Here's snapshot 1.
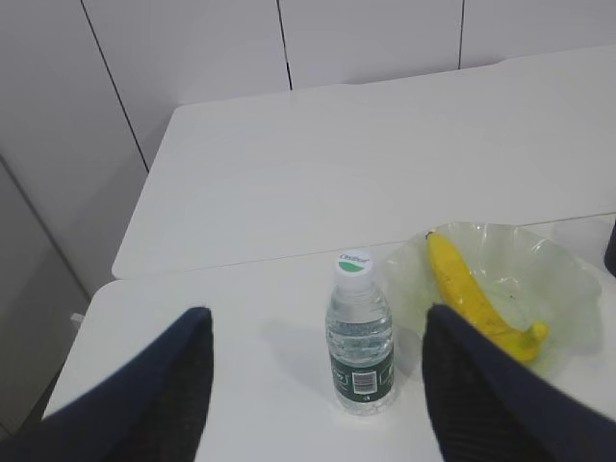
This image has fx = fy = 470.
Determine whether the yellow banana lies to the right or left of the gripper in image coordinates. Right
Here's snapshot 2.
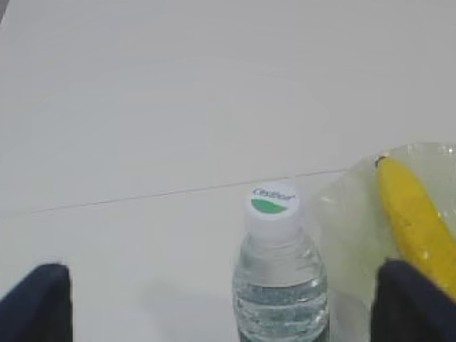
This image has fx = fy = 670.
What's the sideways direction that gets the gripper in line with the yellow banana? Right
